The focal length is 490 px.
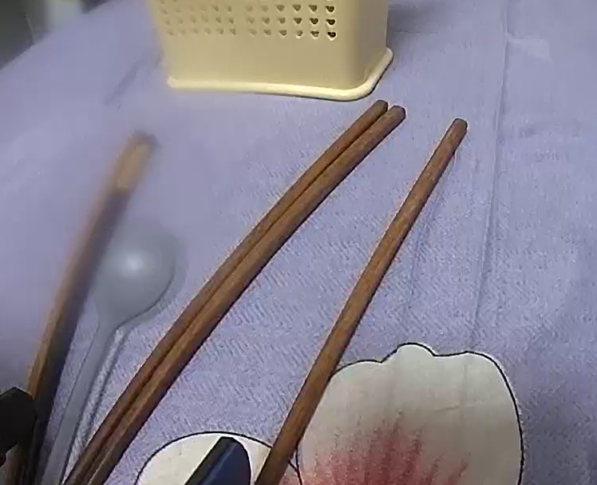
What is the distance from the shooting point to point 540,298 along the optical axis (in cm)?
15.3

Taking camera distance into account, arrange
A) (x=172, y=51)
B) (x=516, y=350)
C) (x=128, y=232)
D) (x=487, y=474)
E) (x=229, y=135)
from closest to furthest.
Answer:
(x=487, y=474), (x=516, y=350), (x=128, y=232), (x=229, y=135), (x=172, y=51)

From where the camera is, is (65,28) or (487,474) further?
(65,28)

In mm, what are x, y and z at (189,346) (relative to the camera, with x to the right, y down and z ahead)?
(-38, 33, 161)

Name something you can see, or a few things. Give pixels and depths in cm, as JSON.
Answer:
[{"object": "single brown chopstick", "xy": [355, 313], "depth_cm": 16.2}]

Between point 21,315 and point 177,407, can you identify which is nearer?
point 177,407

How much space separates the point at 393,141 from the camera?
0.221 meters

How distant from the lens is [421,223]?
0.184m

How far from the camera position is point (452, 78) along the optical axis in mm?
253

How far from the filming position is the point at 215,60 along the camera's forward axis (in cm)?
26.8

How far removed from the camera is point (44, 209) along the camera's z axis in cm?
23.5

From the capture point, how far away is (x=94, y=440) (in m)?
0.145

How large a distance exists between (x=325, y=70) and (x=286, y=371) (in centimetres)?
16.0

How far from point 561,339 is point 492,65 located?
0.598ft

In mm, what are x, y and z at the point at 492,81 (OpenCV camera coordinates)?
(102, -92, 247)

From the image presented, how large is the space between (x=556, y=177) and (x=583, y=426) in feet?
0.373

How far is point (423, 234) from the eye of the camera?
0.591 ft

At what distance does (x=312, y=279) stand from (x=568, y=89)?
183mm
